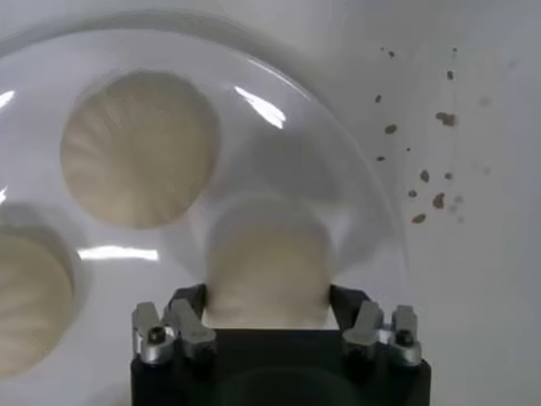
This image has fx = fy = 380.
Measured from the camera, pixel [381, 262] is twenty-five centimetres away.
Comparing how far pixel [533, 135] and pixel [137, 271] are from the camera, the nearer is pixel [137, 271].
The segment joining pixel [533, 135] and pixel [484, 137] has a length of four centimetres.
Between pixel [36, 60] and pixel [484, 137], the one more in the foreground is pixel [36, 60].
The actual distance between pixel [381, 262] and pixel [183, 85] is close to seventeen centimetres.
